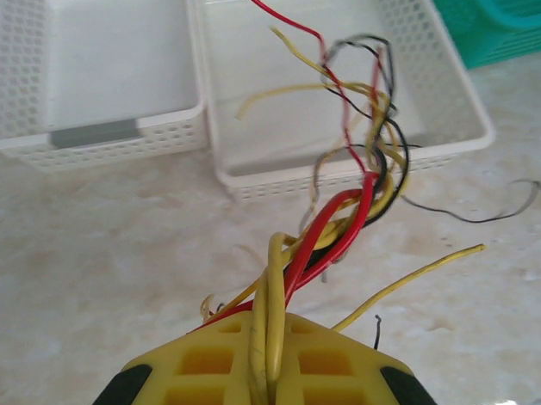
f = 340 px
How far away from the viewer does the spot at pixel (119,217) sit?
A: 0.168 m
B: 0.078 m
C: 0.037 m
D: 0.361 m
D
Which is the closer of the two, the spot at pixel (211,15) or the spot at pixel (282,147)?
A: the spot at pixel (211,15)
B: the spot at pixel (282,147)
B
What is the distance between the camera and the spot at pixel (84,54)?
A: 1.624 m
B: 0.439 m
C: 0.844 m
B
Work out how far the spot at pixel (119,217) is from the spot at pixel (150,354).
A: 1.004 m
B: 0.185 m
C: 0.571 m
D: 0.325 m
D
How far does the camera sit from the spot at pixel (374,56)?
A: 0.217 m
B: 0.106 m
C: 0.443 m
C
Need depth of the spot at pixel (366,56) from the camera.
A: 4.607 m
B: 0.443 m
C: 2.111 m
D: 0.967 m
B
What distance separates the spot at pixel (150,354) from the camera?
A: 0.130 m
B: 0.067 m
B
